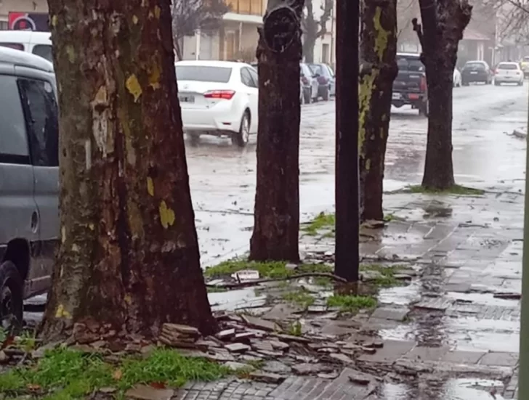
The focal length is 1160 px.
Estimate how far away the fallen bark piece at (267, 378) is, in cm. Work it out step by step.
Edges: (248, 373), (285, 379)
True span ≈ 18.3 cm
Apparent span = √((285 - 248)² + (379 - 373)²) = 37 px
Distance from the camera = focal length · true span / apparent span = 1160 · 18.3 / 37 = 573.7 cm
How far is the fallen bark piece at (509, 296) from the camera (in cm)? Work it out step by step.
Edges: (493, 295), (521, 295)
True span ≈ 21.1 cm
Apparent span = 521 - 493 = 28 px
Distance from the camera = focal length · true span / apparent span = 1160 · 21.1 / 28 = 874.1 cm
